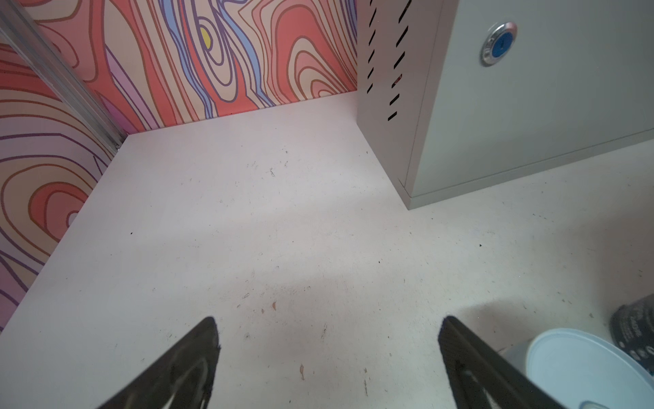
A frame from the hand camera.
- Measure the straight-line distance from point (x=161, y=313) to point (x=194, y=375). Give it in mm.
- That's roughly 219 millimetres.
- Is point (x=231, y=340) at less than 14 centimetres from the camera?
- no
